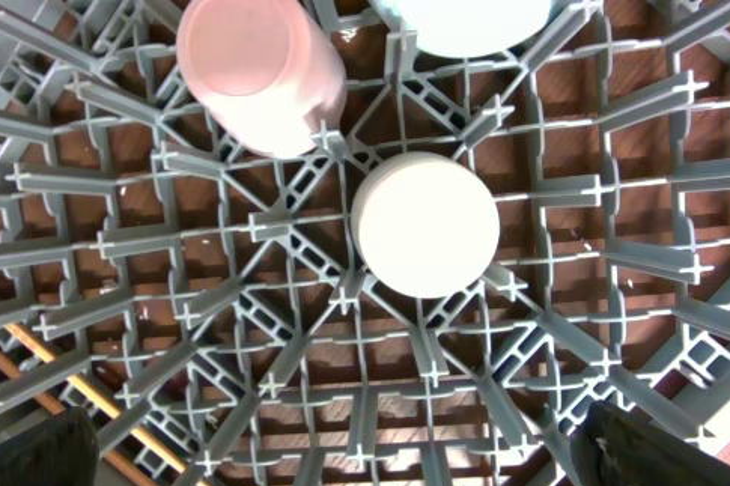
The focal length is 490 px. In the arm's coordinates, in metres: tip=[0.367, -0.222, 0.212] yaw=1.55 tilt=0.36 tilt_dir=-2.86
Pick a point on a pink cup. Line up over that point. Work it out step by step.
Pink cup: at (261, 62)
Going straight down, the gripper lands at: (367, 297)
Gap right in the image ~ -0.040 m
Gap up in the image ~ 0.108 m
Image right, in the arm's axes = (cos(yaw), sin(yaw)) = (cos(1.55), sin(1.55)) = (0.021, 1.000)
Image up, in the arm's axes = (-sin(yaw), cos(yaw)) = (-1.000, 0.021)
Move = gap right * image right + gap up * image up = -0.040 * (0.021, 1.000) + 0.108 * (-1.000, 0.021) = (-0.109, -0.038) m
Goal = tip + move = (0.367, -0.222) + (-0.109, -0.038) = (0.258, -0.260) m
Distance to move = sqrt((-0.109)**2 + (-0.038)**2) = 0.115 m
Already lined up (within 0.02 m)? 0.115 >= 0.02, so no
